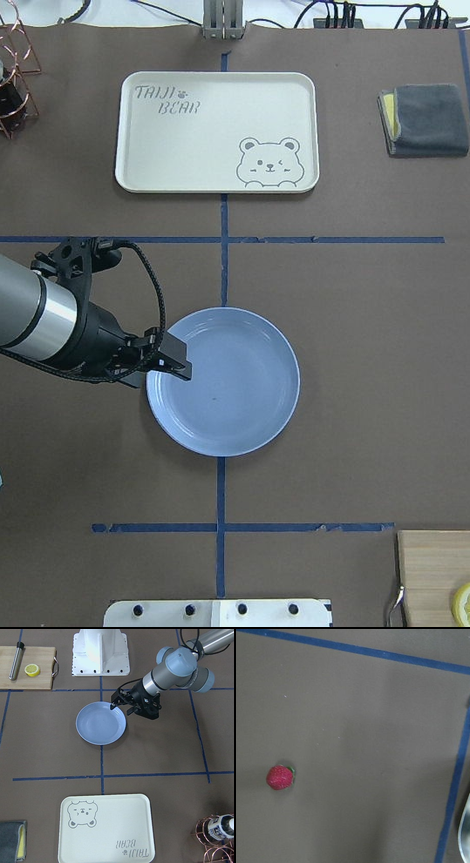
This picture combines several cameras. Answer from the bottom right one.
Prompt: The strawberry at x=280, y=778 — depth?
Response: about 29.4 centimetres

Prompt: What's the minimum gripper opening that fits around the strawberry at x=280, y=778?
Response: about 3.3 centimetres

